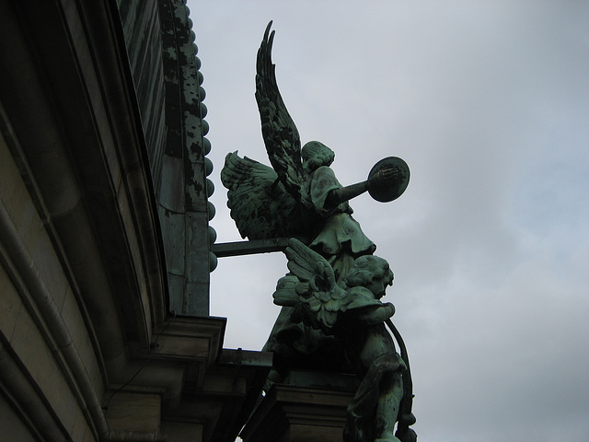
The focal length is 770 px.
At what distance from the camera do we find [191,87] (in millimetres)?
9453

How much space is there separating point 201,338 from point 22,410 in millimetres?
2029

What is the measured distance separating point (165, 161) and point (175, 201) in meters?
0.54

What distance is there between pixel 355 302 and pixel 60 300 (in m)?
2.98

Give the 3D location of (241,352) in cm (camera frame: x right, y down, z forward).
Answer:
(-44, 110, 648)

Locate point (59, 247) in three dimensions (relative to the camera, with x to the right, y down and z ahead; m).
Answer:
(-1.34, 0.15, 4.41)

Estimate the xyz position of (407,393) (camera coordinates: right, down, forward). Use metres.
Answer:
(1.00, 1.54, 6.87)

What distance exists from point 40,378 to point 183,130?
5.17 metres

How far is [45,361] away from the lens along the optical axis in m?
4.30

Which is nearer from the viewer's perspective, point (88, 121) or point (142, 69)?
point (88, 121)

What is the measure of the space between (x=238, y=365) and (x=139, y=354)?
928 millimetres

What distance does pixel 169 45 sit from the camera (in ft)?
31.2

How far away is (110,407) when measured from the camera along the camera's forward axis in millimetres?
5793

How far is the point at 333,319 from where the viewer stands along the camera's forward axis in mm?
6812

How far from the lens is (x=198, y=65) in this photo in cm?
996

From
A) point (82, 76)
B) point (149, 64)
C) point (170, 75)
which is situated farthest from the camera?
point (170, 75)

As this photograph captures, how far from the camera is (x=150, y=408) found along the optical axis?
583cm

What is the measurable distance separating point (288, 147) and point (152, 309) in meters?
3.44

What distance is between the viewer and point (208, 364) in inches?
244

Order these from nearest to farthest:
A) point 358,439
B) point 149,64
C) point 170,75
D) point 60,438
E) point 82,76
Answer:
point 82,76 → point 60,438 → point 358,439 → point 149,64 → point 170,75

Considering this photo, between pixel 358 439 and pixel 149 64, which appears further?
pixel 149 64

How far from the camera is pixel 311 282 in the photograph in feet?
23.4
